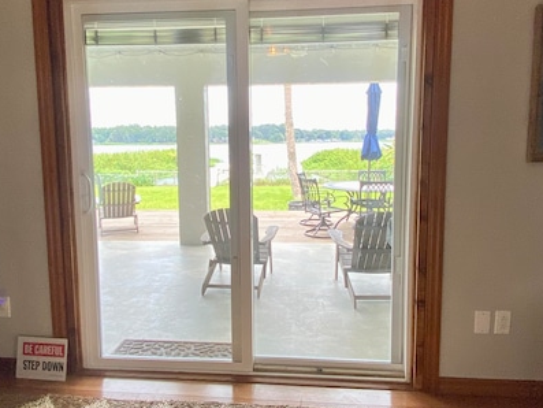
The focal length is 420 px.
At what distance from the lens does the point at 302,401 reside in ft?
6.80

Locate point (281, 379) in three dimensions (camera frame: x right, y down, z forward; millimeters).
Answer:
(47, 927, 2249)

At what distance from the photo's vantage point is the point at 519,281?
2065 mm

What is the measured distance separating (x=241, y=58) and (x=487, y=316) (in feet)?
5.83

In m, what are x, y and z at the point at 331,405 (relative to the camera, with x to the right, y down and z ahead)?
(0.28, 0.96, 2.04)

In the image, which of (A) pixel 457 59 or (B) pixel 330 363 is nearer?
(A) pixel 457 59

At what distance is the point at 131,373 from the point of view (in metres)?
2.32

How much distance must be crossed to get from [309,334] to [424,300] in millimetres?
688

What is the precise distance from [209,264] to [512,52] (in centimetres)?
185

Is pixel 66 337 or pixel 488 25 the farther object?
pixel 66 337

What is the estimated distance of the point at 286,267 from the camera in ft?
8.00

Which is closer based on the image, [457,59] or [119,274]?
[457,59]

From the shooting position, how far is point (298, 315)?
246 centimetres

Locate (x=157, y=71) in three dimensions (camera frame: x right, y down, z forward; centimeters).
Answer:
(-62, -71, 221)

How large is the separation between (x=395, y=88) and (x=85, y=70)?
163 cm

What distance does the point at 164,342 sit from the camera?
2.45 meters

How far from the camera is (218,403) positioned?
2.05 m

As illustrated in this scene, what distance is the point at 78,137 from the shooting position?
7.16ft

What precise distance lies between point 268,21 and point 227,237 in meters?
1.17

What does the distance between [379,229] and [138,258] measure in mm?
1380

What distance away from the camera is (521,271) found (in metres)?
2.06
